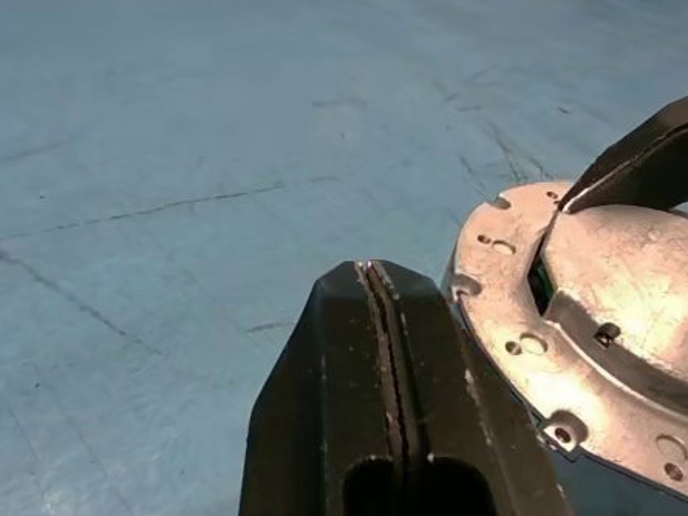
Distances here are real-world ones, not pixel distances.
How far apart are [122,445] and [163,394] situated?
0.015 metres

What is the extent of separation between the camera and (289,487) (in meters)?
0.060

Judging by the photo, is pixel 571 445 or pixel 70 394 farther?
pixel 70 394

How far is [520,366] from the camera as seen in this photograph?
4.62 inches

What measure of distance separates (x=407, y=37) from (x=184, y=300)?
0.246m

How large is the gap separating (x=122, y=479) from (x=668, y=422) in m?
0.104

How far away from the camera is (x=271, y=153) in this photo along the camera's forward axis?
22.5 centimetres

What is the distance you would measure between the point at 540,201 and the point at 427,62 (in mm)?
187

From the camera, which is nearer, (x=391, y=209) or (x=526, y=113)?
(x=391, y=209)

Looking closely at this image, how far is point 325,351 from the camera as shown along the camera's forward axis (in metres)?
0.071

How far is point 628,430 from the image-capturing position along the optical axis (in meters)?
0.111

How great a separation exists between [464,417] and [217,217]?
140 millimetres

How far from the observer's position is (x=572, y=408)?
112 millimetres

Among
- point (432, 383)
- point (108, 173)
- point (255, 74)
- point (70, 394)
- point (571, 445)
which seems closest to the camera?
point (432, 383)

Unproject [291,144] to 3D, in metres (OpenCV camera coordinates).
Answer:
(-0.021, -0.044, 0.233)

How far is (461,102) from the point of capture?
0.954 ft

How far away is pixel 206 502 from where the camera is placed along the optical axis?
0.398ft

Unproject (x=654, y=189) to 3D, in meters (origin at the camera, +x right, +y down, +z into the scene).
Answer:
(0.078, -0.017, 0.157)

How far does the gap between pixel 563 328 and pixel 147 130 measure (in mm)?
164

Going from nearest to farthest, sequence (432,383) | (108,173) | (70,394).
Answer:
(432,383), (70,394), (108,173)

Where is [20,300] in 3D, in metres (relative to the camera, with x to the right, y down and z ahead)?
(-0.082, 0.011, 0.152)

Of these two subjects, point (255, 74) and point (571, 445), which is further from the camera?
point (255, 74)

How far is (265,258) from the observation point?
0.591ft
